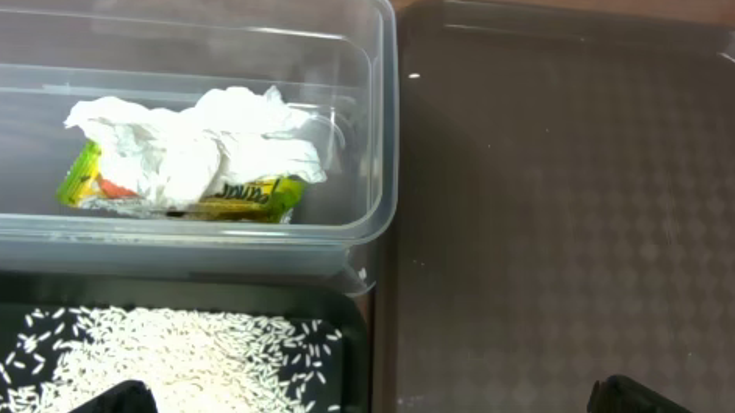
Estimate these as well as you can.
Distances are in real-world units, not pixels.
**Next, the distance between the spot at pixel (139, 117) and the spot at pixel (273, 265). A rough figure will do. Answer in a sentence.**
The segment joining the spot at pixel (139, 117) and the spot at pixel (273, 265) has a length of 11 cm.

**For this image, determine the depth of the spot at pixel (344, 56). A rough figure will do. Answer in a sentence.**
The range from the camera to the spot at pixel (344, 56) is 29 cm.

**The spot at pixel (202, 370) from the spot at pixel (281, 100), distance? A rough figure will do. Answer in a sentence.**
The distance separating the spot at pixel (202, 370) and the spot at pixel (281, 100) is roughly 16 cm.

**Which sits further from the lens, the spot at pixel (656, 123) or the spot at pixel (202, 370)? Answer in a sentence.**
Ranking the spot at pixel (202, 370) and the spot at pixel (656, 123) by depth, the farther comes out as the spot at pixel (656, 123).

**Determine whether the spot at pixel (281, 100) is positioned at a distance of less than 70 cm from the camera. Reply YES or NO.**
YES

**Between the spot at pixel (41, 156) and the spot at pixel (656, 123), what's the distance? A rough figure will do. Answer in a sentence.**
The straight-line distance between the spot at pixel (41, 156) and the spot at pixel (656, 123) is 41 cm.

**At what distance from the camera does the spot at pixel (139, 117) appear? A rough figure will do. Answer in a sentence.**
The spot at pixel (139, 117) has a depth from the camera of 27 cm.

